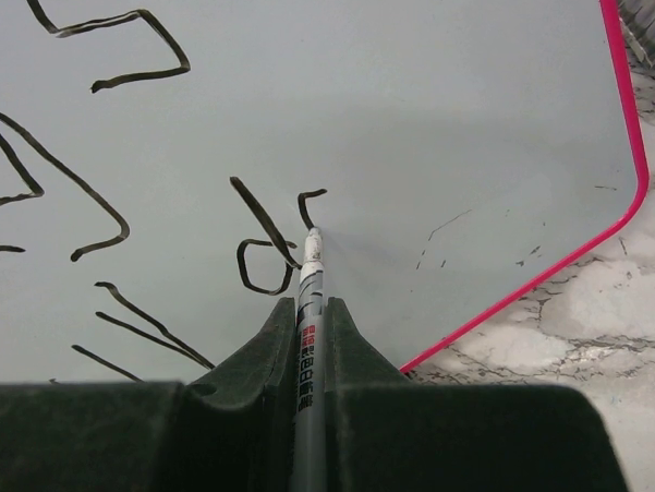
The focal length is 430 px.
I'd like the distance from the camera to pixel (x=230, y=203). Use a full sentence.
Answer: The range from the camera to pixel (x=230, y=203) is 176 mm.
I'd like the distance from the camera to pixel (x=60, y=194). Use a full sentence.
Answer: The range from the camera to pixel (x=60, y=194) is 160 mm.
I'd like the distance from the camera to pixel (x=433, y=200). Use a full sentence.
Answer: The range from the camera to pixel (x=433, y=200) is 195 mm.
I'd like the distance from the camera to pixel (x=207, y=131). Use a full sentence.
Answer: The range from the camera to pixel (x=207, y=131) is 159 mm.
I'd like the distance from the camera to pixel (x=34, y=258). Use a full sentence.
Answer: The range from the camera to pixel (x=34, y=258) is 171 mm.
